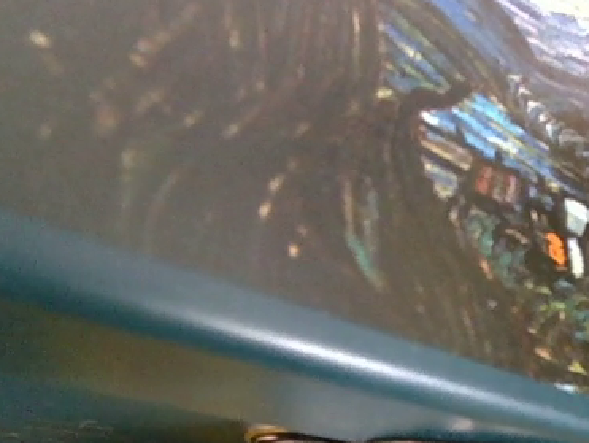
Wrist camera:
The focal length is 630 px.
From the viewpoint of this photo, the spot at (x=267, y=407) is 2.4 in away.
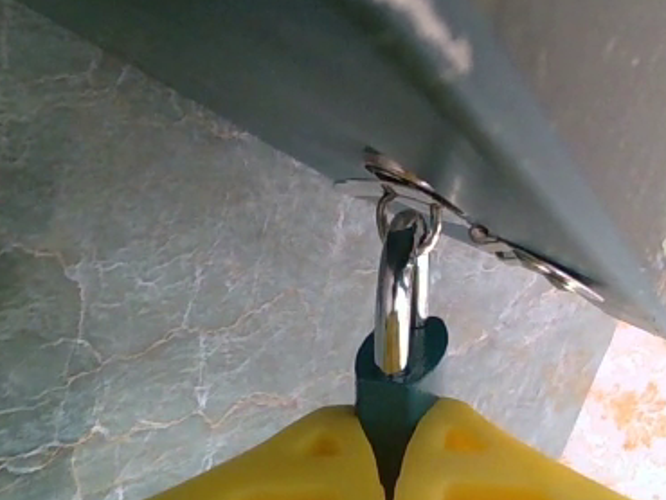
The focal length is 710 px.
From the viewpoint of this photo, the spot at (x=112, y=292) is 4.7 in away.
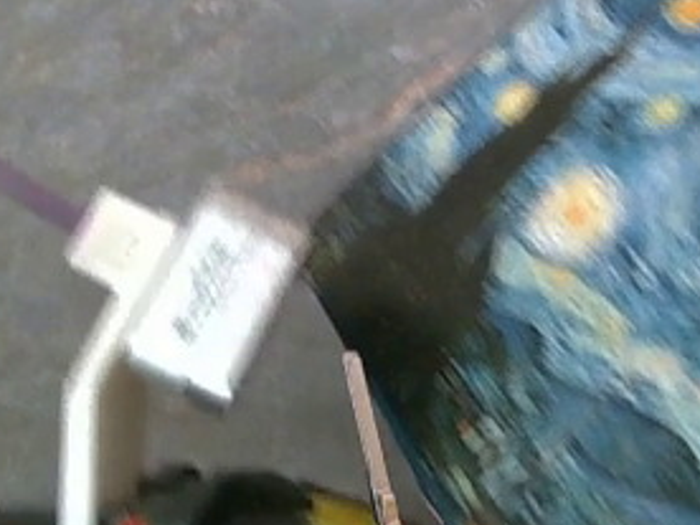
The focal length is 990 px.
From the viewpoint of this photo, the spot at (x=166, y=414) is 15.0 in away.
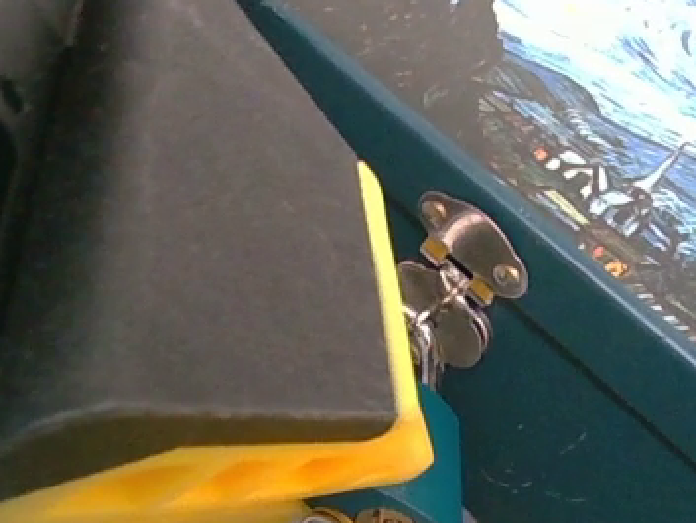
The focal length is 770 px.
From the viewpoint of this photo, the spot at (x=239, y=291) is 2.2 in away.
